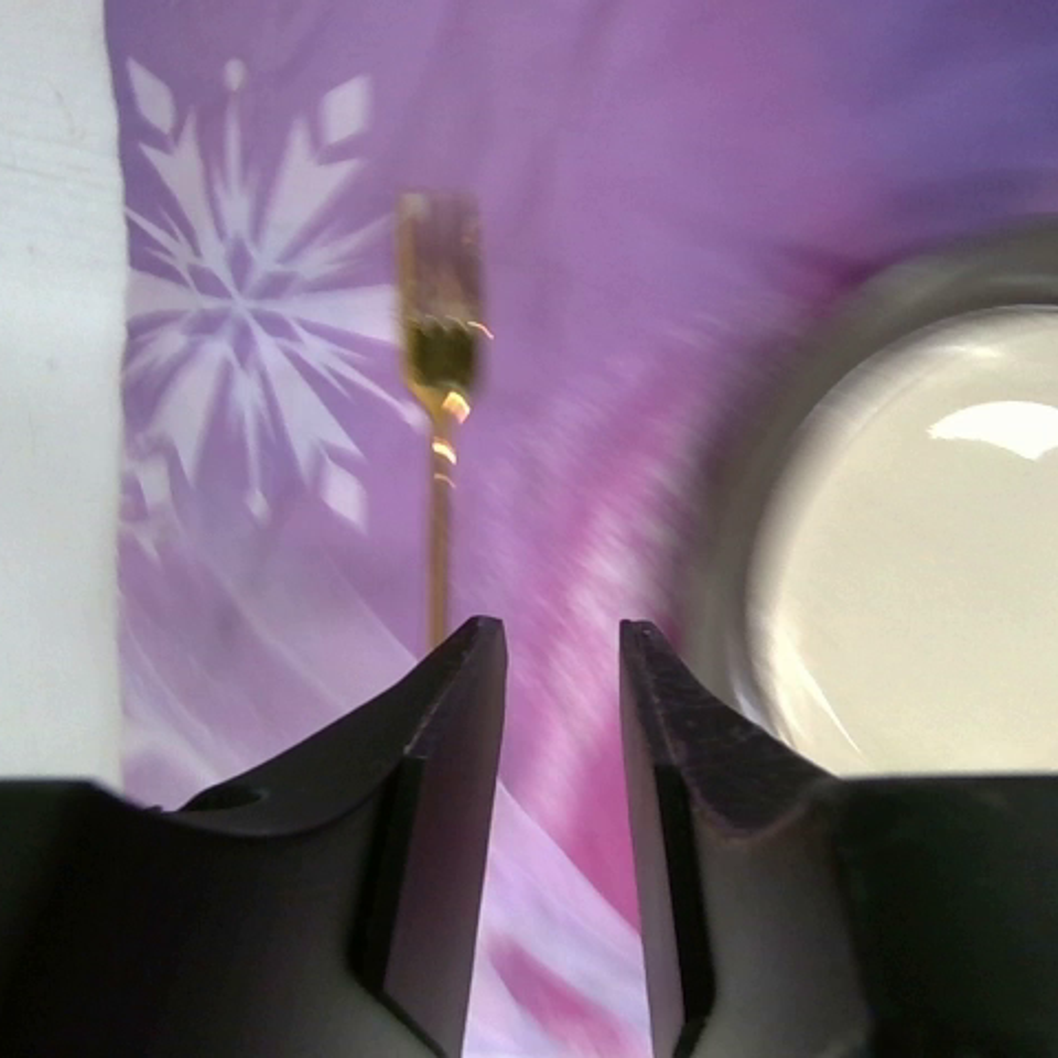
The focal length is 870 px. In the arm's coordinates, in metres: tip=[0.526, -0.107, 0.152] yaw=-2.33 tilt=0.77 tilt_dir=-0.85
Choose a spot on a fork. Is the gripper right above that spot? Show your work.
Fork: pixel (439, 419)
Spot straight below the gripper: (536, 546)
Error right in the image ≈ -0.029 m
Error up in the image ≈ 0.039 m
Image right, in the arm's axes = (cos(yaw), sin(yaw)) = (cos(-2.33), sin(-2.33)) = (-0.688, -0.725)
Image up, in the arm's axes = (-sin(yaw), cos(yaw)) = (0.725, -0.688)
Move = error right · image right + error up · image up = -0.029 · (-0.688, -0.725) + 0.039 · (0.725, -0.688) = (0.048, -0.006) m
New position = tip + move = (0.526, -0.107) + (0.048, -0.006) = (0.574, -0.113) m
Length of the move = √(0.048² + (-0.006)²) = 0.048 m
Lined up (within 0.02 m)? 0.048 ≥ 0.02, so no
